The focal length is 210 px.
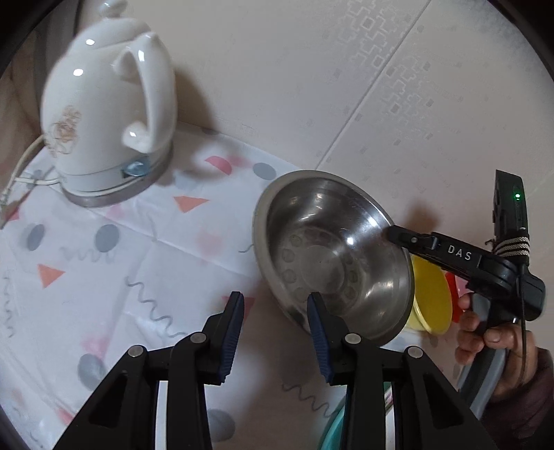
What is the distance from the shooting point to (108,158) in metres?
0.13

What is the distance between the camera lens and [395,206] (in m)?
0.31

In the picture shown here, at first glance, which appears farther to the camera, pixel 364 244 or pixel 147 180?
pixel 364 244

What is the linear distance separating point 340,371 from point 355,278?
0.18 m

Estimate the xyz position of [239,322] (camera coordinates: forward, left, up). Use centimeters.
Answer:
(10.0, 1.8, -4.0)

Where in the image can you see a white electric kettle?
(104,114)

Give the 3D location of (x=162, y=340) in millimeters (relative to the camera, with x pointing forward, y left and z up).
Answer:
(131, 84, -75)

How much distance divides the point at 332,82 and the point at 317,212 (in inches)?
6.10

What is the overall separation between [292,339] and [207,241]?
115 millimetres

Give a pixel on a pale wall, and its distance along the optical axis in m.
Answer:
(346,87), 0.184 m

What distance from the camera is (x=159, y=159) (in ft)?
0.62

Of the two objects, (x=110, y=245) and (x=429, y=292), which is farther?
(x=429, y=292)

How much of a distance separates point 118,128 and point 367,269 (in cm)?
28.2

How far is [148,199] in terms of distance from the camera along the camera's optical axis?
0.599ft

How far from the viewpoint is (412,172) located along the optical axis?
0.824 ft

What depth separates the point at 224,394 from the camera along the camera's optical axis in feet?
0.42

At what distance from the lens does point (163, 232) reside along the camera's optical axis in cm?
17.3

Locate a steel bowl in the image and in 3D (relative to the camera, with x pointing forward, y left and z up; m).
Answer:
(332, 255), at (0.231, -0.064, -0.016)

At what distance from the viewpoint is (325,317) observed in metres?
0.09

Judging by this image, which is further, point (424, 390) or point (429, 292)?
point (429, 292)

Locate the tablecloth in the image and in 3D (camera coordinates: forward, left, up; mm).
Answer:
(104, 276), at (134, 142, -29)
